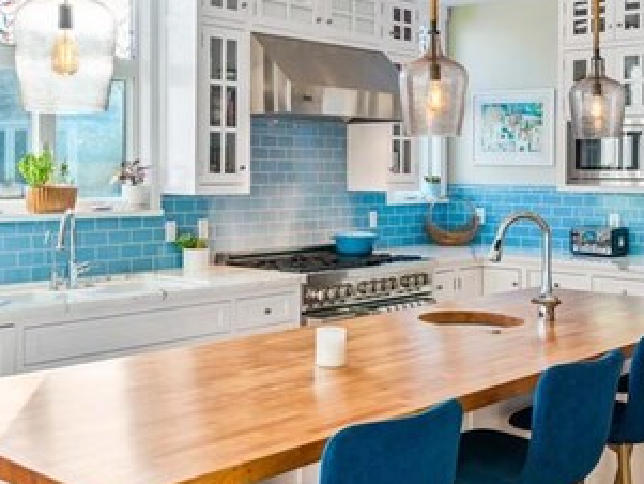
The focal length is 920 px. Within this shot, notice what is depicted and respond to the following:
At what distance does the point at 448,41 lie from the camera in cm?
680

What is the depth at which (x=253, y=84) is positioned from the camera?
4.90 meters

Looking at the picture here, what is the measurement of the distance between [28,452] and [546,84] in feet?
17.2

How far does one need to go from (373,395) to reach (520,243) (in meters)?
4.38

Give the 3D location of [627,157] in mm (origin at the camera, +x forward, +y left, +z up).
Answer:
(5721, -1843, 519)

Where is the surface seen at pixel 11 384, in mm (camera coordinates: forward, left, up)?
(2272, 772, -354)

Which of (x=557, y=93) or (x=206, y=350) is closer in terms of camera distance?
(x=206, y=350)

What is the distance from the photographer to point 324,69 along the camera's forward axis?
521 centimetres

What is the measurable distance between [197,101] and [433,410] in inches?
123

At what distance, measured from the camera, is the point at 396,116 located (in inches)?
226

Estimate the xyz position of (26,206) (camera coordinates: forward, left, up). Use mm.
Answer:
(4198, 1374, 163)

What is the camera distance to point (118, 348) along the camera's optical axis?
3821 mm

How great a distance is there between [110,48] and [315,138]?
12.7 feet

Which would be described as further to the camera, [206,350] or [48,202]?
[48,202]

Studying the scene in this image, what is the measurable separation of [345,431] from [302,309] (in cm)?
315

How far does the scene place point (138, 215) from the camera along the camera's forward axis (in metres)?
4.70

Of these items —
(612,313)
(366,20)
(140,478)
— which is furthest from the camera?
(366,20)

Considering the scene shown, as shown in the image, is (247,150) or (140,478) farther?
(247,150)

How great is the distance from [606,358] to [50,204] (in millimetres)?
2678

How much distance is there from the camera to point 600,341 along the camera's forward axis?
3084 millimetres

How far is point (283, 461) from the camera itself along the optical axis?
1805mm

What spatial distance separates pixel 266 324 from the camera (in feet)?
14.9

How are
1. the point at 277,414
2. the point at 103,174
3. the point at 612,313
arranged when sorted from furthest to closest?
the point at 103,174 > the point at 612,313 > the point at 277,414
